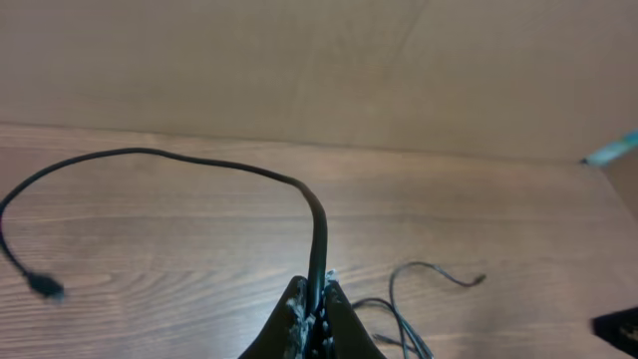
**Farther one, the surface at (263,163) or the surface at (546,231)? Tell me briefly.**
The surface at (546,231), by depth.

**Could you estimate how far the surface at (73,255) is from the camera? I need it in m. Roughly is fine. Tell me briefly.**
Close to 0.45 metres.

**Can you estimate how far the surface at (73,255) is from the surface at (138,232)? I need it in m. Roughly is fine. Answer in a sentence.**
I'd say 0.08 metres.

**How far from the camera would you say the surface at (177,109) is? I need it in m. Roughly is fine. Answer in a sentence.**
It's roughly 0.55 metres from the lens.

**depth of the surface at (129,318)
I need it in m. Roughly is fine. Tell me briefly.**
0.42 metres, roughly.

